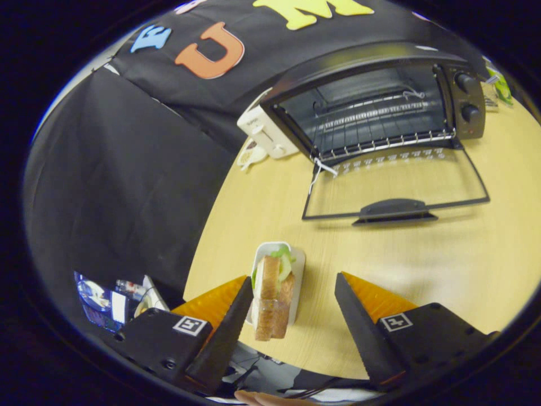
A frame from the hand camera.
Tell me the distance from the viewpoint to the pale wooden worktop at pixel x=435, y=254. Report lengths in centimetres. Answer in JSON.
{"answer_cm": 15.0}

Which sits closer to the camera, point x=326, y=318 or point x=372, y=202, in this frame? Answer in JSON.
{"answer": "point x=326, y=318"}

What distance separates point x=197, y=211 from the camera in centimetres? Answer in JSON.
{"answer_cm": 83.0}

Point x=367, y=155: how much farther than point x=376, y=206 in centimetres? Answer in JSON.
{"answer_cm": 7.9}

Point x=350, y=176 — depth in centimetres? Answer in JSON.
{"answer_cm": 31.8}

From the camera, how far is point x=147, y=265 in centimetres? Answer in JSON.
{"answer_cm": 66.2}

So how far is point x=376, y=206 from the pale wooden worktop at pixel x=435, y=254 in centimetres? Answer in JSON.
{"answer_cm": 12.5}

